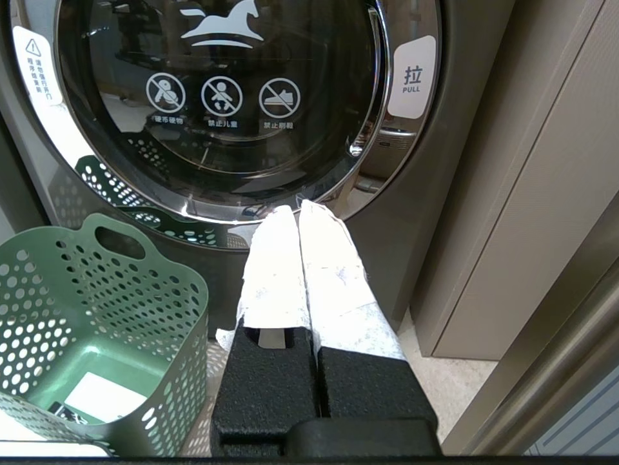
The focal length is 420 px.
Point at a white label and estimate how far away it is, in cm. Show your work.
Location: (414, 57)
Edge pixels: (408, 117), (417, 39)
Apparent span = √((417 - 408)² + (117 - 39)²) = 79 px
Actual span ≈ 9.2 cm
Distance = focal length × actual span / apparent span = 420 × 9.2 / 79 = 48.9 cm
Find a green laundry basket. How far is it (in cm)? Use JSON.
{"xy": [68, 327], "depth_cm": 86.2}
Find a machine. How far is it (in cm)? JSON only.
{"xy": [202, 112], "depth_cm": 56.1}
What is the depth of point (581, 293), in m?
0.25
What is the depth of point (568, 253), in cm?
65.7
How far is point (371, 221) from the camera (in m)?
0.67
